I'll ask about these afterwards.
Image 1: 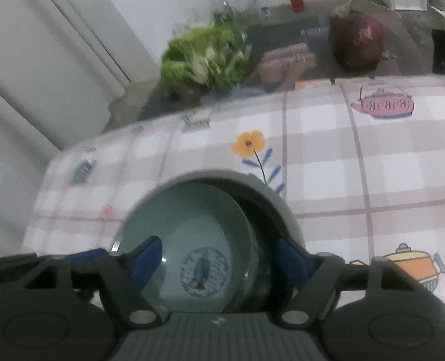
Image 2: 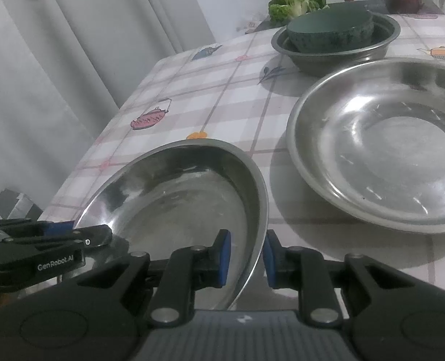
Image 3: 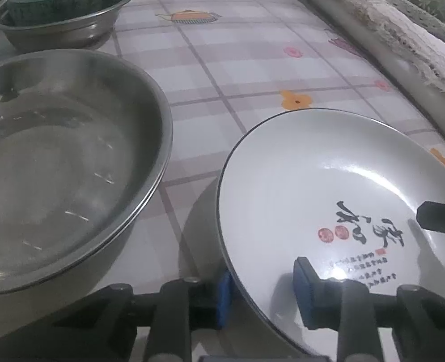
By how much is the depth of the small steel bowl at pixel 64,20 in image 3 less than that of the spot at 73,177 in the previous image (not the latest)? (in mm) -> 122 mm
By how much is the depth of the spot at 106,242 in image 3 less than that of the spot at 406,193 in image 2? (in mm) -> 25 mm
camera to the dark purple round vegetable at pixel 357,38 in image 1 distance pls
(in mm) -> 292 mm
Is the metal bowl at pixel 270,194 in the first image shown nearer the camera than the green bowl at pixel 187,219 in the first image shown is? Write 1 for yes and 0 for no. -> 1
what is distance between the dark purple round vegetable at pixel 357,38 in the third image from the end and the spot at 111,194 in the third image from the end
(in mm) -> 411 mm
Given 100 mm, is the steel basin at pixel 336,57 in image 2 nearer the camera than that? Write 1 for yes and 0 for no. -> 0
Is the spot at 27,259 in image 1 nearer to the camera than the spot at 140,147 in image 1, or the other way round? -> The spot at 27,259 in image 1
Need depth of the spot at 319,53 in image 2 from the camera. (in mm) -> 273 mm
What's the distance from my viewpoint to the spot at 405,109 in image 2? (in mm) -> 213 mm
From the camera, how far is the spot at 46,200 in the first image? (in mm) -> 410 mm
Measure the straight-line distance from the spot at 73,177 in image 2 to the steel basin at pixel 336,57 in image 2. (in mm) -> 410 mm
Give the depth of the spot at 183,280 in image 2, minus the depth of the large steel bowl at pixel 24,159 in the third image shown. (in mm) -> -126 mm
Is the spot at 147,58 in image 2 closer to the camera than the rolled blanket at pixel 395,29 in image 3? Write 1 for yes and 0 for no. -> 0
